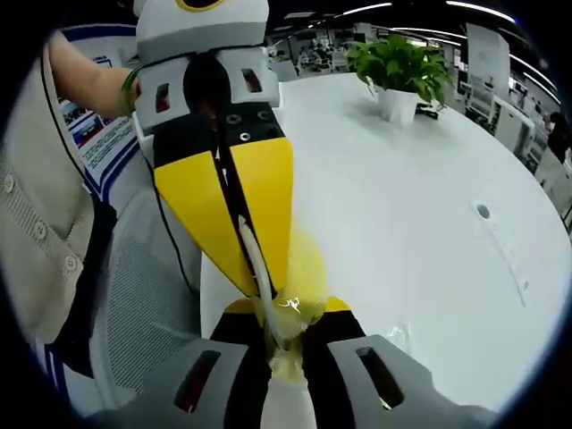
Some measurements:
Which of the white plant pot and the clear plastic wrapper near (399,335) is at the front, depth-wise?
Of the white plant pot and the clear plastic wrapper near (399,335), nearest the camera position is the clear plastic wrapper.

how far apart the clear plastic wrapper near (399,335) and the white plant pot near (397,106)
The clear plastic wrapper near (399,335) and the white plant pot near (397,106) sit about 63.8cm from each other.

